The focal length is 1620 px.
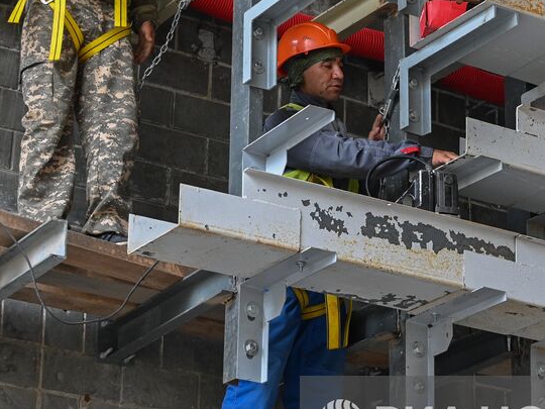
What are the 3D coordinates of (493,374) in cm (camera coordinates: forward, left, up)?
(806, -110, -84)

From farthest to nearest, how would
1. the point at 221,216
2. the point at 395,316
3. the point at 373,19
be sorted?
the point at 373,19 → the point at 395,316 → the point at 221,216

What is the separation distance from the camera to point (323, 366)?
729 centimetres

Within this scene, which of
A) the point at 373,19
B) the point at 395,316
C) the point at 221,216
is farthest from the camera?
the point at 373,19

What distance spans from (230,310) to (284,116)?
1.05 metres

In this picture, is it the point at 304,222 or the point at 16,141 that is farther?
the point at 16,141

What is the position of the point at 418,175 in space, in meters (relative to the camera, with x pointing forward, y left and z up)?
(6.48, -0.58, 0.12)

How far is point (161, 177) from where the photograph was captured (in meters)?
7.98

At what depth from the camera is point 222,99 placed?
27.3ft

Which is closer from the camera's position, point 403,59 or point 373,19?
point 403,59

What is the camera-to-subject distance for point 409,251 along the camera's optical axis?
6186 mm

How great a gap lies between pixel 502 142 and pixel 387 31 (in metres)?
0.98

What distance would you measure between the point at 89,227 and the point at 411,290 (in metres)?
1.60

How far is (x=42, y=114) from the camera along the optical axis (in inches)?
285

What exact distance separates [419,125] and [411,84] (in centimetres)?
20

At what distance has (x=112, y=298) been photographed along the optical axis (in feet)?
23.4

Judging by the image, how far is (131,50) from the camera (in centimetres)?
762

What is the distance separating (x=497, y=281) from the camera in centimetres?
634

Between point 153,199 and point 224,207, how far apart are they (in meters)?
2.16

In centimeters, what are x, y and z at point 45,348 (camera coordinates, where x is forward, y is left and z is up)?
(737, 102, -65)

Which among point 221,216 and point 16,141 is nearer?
point 221,216

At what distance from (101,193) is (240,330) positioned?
52.4 inches

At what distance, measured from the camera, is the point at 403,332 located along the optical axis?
6.80 metres
